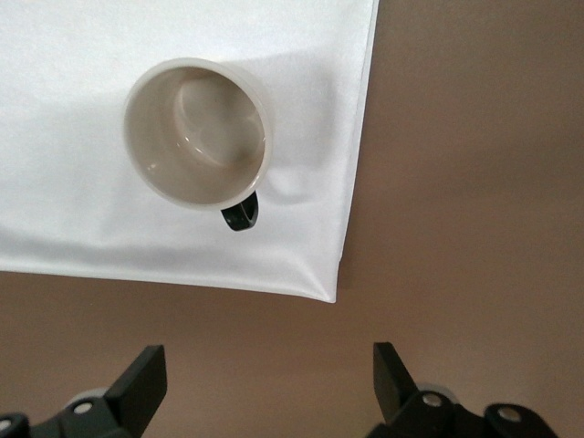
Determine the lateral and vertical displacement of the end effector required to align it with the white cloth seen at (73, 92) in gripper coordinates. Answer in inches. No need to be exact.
left 7; up 6

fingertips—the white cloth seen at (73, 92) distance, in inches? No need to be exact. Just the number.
11

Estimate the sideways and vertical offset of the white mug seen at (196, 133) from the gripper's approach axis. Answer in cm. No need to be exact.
left 7; up 12

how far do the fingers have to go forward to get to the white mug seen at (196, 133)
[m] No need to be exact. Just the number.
0.16

